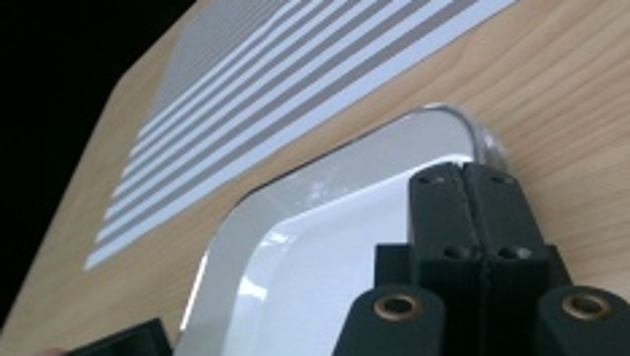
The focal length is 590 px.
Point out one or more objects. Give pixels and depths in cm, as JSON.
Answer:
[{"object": "striped mat", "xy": [340, 4], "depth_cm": 36.4}]

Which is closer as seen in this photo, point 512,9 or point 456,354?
point 456,354

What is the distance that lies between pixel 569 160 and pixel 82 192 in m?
0.602

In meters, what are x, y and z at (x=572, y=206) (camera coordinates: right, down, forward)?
(0.074, 0.008, 0.160)

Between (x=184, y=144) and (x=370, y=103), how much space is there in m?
0.233

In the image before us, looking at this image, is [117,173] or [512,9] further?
[117,173]

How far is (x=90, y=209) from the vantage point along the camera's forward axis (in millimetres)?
612

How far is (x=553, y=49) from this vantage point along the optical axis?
0.195 m

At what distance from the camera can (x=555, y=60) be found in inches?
7.55

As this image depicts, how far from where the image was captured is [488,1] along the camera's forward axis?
9.44 inches

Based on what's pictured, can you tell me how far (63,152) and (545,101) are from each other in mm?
1197

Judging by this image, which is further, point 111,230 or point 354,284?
point 111,230

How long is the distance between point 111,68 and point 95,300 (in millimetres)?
950

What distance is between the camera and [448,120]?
0.602ft

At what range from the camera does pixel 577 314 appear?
0.217ft

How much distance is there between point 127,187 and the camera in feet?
1.779

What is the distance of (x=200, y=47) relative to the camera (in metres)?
0.576

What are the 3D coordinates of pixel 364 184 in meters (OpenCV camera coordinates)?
(0.021, 0.003, 0.236)
